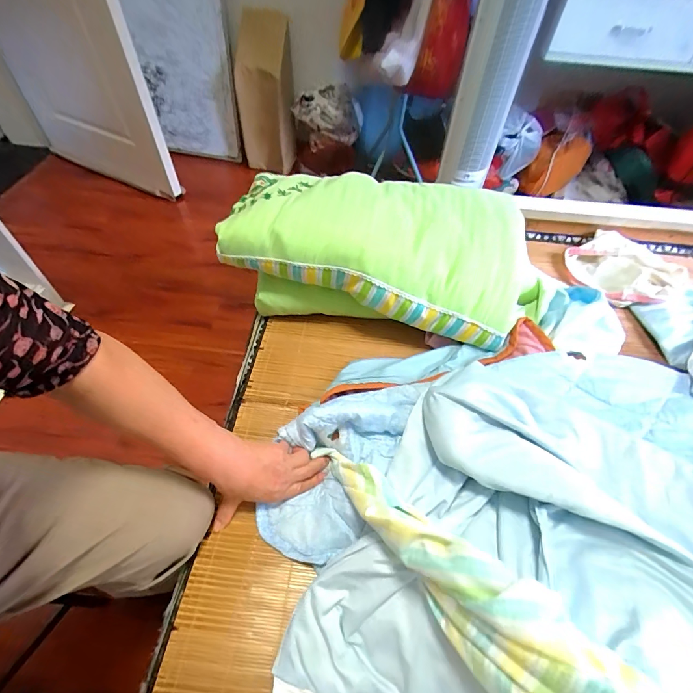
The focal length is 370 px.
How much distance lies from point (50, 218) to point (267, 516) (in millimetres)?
1947

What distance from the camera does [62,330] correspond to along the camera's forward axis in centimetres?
31.9

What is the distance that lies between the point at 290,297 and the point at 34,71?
1592 millimetres

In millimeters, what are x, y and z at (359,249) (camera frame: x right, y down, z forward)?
(20, -153, 581)

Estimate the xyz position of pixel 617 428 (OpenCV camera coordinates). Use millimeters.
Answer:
(330, 99, 450)

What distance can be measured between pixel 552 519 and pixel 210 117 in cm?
189.5

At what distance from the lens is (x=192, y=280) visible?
1.368 meters

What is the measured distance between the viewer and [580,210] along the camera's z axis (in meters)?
0.814

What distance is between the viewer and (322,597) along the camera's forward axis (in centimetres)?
40.9

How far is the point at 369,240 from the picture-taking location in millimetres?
592

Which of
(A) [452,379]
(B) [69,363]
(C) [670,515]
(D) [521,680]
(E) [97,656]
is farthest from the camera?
(E) [97,656]

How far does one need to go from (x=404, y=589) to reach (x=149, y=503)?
0.994 ft

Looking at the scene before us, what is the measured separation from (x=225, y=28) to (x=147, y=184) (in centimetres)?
65.3

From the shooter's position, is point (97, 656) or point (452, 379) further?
point (97, 656)

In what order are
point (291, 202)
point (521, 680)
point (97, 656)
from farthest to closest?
1. point (97, 656)
2. point (291, 202)
3. point (521, 680)

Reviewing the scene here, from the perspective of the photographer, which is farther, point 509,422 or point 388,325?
point 388,325

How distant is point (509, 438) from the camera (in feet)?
1.398

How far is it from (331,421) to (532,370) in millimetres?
295

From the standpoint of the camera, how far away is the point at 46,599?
1.263ft

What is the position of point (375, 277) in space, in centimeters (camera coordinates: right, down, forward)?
(4.5, -10.8, 57.4)

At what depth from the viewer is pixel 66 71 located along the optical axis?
1.329m

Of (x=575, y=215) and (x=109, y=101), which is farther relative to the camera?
(x=109, y=101)

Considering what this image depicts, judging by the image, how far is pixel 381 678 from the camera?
389 mm
